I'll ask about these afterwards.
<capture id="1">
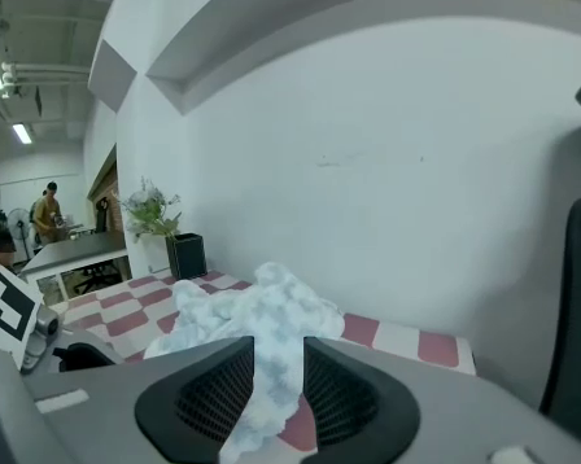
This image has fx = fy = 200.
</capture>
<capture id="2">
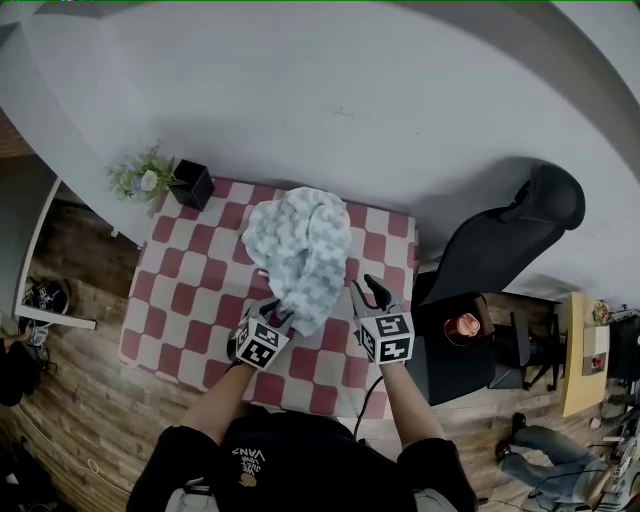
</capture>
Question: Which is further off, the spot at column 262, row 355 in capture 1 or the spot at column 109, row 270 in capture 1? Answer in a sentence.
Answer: Seen from the camera, of the spot at column 262, row 355 in capture 1 and the spot at column 109, row 270 in capture 1 the further one is the spot at column 109, row 270 in capture 1.

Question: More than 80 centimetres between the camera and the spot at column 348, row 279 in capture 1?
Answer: No.

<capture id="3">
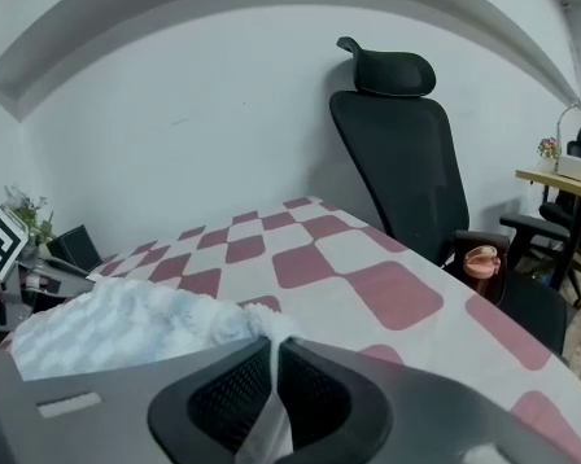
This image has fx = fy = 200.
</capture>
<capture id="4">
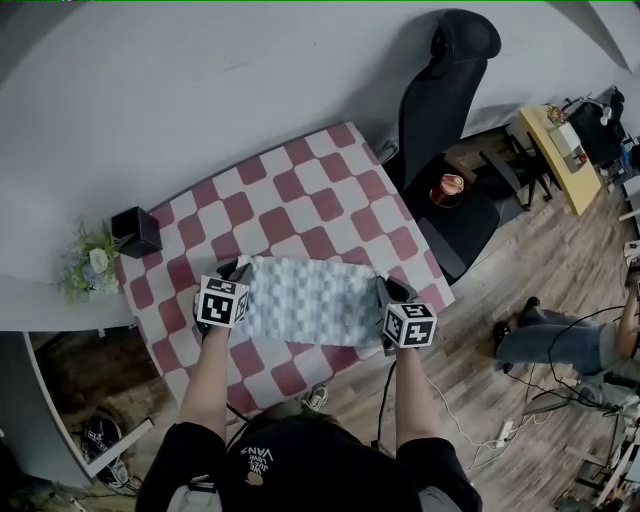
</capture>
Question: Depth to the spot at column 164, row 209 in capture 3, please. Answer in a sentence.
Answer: The depth of the spot at column 164, row 209 in capture 3 is 49.4 centimetres.

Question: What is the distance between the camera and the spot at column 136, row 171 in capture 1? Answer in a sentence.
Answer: The range from the camera to the spot at column 136, row 171 in capture 1 is 54.5 centimetres.

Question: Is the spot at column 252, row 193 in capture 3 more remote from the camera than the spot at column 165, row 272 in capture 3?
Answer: Yes.

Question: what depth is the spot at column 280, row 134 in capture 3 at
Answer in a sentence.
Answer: As far as I can tell, the spot at column 280, row 134 in capture 3 is 50.9 centimetres from the camera.

